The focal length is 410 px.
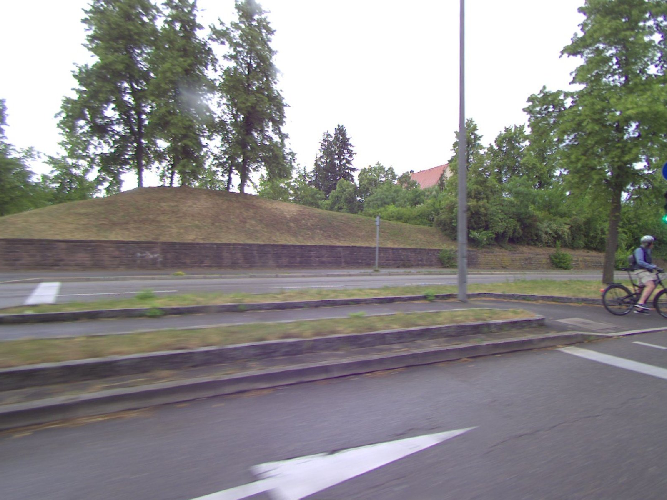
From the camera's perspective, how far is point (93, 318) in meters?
6.67

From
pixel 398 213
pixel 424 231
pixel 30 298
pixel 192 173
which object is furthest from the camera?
pixel 398 213

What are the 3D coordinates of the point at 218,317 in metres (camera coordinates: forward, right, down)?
(7.57, -2.14, 1.20)

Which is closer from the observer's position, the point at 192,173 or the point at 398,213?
the point at 192,173

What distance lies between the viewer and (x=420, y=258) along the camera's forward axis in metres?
26.8

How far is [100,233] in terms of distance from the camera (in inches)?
724

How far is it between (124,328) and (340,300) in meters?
4.31

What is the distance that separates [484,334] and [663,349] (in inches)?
118

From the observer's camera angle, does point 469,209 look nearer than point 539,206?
Yes

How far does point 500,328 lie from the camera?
6908 millimetres

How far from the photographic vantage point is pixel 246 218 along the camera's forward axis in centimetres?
2443

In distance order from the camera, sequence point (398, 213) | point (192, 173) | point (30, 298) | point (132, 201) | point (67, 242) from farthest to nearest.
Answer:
1. point (398, 213)
2. point (192, 173)
3. point (132, 201)
4. point (67, 242)
5. point (30, 298)

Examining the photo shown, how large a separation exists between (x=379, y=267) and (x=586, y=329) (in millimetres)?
14462

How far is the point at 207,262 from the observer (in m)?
19.5

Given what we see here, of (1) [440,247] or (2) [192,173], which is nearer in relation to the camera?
(2) [192,173]

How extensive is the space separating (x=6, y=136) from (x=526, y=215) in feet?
140

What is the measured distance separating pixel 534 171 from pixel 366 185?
21.8 metres

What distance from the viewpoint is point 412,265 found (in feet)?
85.5

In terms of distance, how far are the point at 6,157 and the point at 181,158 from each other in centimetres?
2012

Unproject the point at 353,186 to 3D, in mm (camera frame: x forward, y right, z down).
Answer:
(51762, 2496, -7675)

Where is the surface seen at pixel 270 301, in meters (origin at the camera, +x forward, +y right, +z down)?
(8.61, -1.33, 1.04)

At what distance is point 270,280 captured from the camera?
16.0 metres

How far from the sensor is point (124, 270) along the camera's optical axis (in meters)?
16.7
